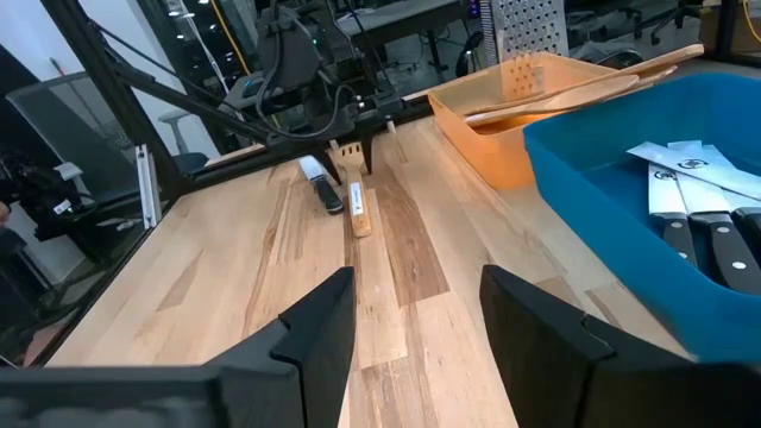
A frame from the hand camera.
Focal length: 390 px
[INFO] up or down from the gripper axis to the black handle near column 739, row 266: down
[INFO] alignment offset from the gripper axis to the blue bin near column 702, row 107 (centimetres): right: 28.9; up: 2.2
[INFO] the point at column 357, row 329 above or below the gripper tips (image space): below
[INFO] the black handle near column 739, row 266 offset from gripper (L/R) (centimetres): right: 20.2
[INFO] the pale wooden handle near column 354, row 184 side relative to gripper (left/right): left
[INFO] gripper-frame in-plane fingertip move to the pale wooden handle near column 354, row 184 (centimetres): left: 5.8; down: 9.1
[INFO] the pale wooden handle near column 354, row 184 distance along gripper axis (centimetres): 40.4
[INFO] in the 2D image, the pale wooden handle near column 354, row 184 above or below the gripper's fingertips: above
